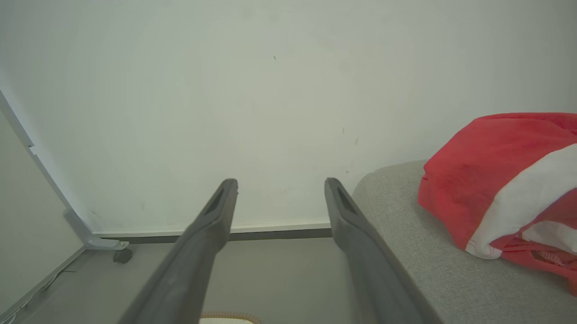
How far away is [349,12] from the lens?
456mm

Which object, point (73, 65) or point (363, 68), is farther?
point (73, 65)

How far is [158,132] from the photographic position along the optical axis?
0.667 meters

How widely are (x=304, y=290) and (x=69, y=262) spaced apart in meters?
0.918

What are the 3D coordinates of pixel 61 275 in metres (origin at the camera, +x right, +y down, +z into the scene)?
(-0.881, 0.375, 0.803)

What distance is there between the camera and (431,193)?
0.890 ft

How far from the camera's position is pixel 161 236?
87.2 cm

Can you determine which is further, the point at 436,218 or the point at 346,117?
the point at 346,117

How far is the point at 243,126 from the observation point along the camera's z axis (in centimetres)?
61.5

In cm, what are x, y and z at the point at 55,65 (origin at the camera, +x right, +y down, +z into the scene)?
(-69.2, -33.7, 60.8)

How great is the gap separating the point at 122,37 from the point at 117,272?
0.793 metres

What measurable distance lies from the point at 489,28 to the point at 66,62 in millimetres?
1072

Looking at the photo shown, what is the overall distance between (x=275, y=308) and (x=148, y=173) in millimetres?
602

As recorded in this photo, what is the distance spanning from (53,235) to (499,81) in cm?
144.4

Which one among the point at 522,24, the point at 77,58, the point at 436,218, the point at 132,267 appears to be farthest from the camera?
the point at 132,267

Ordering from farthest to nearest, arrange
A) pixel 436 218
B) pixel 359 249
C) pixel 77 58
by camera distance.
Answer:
pixel 77 58 > pixel 436 218 > pixel 359 249

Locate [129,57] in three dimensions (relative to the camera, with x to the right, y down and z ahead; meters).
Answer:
(-0.428, -0.328, 0.570)

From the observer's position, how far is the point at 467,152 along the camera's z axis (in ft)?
0.774

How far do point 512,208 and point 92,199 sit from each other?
118.7 cm

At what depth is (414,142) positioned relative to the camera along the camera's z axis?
0.562m

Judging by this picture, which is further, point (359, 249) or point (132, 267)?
point (132, 267)

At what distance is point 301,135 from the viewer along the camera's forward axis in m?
0.601

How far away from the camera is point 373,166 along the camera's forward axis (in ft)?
2.008
